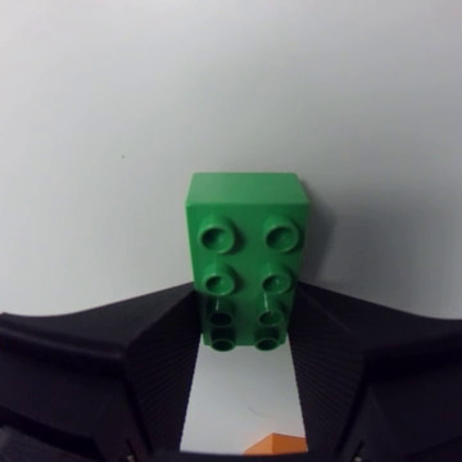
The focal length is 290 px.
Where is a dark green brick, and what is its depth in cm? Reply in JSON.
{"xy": [247, 225], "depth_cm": 7.7}
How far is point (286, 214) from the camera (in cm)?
7.6
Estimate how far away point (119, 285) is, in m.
0.126
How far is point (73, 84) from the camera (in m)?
0.089
